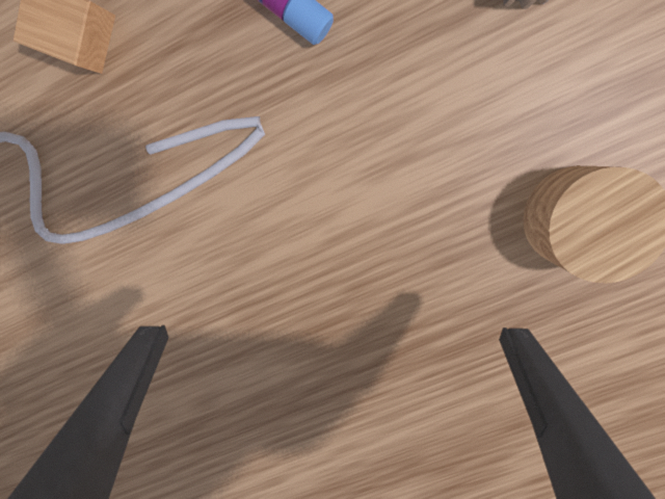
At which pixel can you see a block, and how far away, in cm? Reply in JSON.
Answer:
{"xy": [65, 30], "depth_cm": 14.0}

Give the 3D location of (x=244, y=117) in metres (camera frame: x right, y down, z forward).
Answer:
(-0.031, -0.047, 0.154)

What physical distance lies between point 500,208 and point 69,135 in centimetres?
16.2

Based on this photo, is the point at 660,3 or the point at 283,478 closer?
the point at 660,3

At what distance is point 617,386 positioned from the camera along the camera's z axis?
16.7cm

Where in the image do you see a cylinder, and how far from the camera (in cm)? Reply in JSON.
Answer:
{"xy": [597, 221], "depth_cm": 13.3}

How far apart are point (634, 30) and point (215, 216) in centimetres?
15.6

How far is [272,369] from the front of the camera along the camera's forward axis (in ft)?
0.581

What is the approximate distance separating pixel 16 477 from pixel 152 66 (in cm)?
19.2

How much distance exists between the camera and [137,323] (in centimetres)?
17.7

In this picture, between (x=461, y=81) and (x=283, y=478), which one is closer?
(x=461, y=81)

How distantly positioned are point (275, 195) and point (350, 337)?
6.2 centimetres

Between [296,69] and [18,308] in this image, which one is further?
[18,308]

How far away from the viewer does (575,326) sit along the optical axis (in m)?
0.164

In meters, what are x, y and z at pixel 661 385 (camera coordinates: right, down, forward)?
(0.125, 0.052, 0.166)

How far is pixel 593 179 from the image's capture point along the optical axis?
0.130m

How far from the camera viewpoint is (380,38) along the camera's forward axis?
148 millimetres

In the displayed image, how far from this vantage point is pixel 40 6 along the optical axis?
139mm

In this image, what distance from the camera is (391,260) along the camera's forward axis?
0.164 meters
